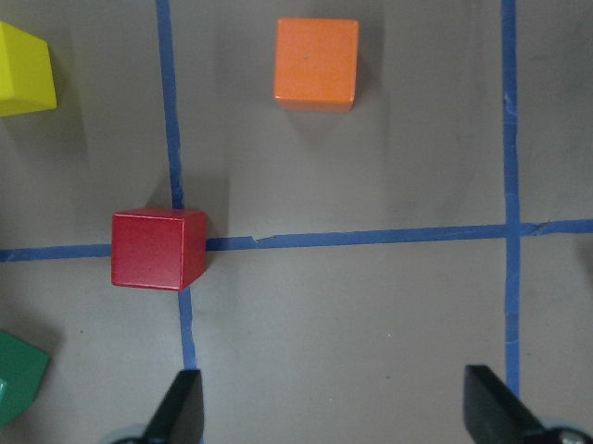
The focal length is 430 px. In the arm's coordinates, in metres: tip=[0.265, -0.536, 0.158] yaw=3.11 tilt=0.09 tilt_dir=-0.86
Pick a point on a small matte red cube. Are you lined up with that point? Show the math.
Small matte red cube: pixel (157, 242)
Spot straight below the gripper: (329, 289)
Offset right in the image: about -0.108 m
Offset up in the image: about 0.043 m
Image right, in the arm's axes = (cos(yaw), sin(yaw)) = (cos(3.11), sin(3.11)) = (-1.000, 0.032)
Image up, in the arm's axes = (-sin(yaw), cos(yaw)) = (-0.032, -1.000)
Move = offset right * image right + offset up * image up = -0.108 * (-1.000, 0.032) + 0.043 * (-0.032, -1.000) = (0.107, -0.046) m
New position = tip + move = (0.265, -0.536) + (0.107, -0.046) = (0.372, -0.582) m
Distance to move = sqrt(0.107^2 + (-0.046)^2) = 0.116 m
Lined up (within 0.02 m)? 0.116 >= 0.02, so no
